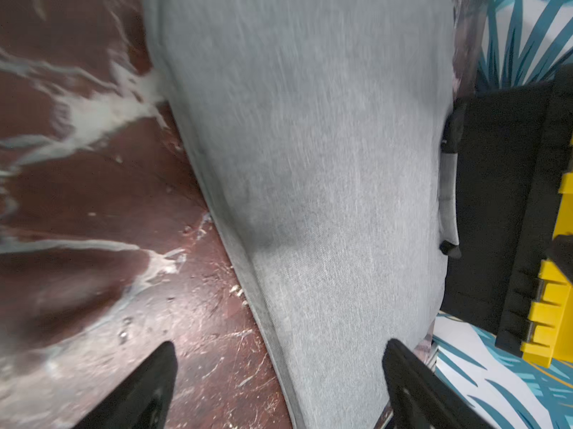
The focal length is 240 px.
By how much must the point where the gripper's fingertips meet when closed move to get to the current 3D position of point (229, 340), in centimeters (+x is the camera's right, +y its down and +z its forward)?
(-3.3, 2.4, 5.4)

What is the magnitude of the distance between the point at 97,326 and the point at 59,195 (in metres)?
0.053

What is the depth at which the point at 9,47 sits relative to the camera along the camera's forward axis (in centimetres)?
7.2

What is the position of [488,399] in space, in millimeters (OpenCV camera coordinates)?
(427, 367, 521)

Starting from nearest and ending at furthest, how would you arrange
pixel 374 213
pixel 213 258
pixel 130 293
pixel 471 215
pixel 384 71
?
pixel 130 293 → pixel 213 258 → pixel 384 71 → pixel 374 213 → pixel 471 215

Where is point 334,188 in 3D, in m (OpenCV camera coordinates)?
(0.028, -0.014, 0.143)

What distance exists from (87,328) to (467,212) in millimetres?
461

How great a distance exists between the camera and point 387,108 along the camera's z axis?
0.165m

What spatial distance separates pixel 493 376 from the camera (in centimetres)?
51.3

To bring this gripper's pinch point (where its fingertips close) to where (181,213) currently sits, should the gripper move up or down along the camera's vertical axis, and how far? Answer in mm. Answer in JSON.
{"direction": "up", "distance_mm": 51}

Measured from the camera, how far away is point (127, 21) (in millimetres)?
91

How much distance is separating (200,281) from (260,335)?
0.212 ft

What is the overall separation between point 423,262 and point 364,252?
0.523 feet

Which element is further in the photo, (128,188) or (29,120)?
(128,188)

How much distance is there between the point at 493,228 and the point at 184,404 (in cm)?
42.5

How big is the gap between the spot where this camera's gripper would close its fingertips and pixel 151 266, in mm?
68

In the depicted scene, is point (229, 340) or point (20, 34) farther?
point (229, 340)

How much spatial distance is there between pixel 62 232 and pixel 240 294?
9.2 cm

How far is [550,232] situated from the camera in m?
0.307

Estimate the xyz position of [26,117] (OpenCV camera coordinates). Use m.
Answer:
(-0.086, -0.030, 0.077)

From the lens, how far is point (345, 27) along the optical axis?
123 mm

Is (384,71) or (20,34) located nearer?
(20,34)

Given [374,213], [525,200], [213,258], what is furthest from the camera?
[525,200]

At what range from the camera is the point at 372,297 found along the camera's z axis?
20.2 centimetres

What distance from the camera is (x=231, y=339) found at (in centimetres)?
15.1

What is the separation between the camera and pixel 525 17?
17.40 inches

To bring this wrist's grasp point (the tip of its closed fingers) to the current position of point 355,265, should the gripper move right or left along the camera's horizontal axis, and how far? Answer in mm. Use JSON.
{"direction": "right", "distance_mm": 52}
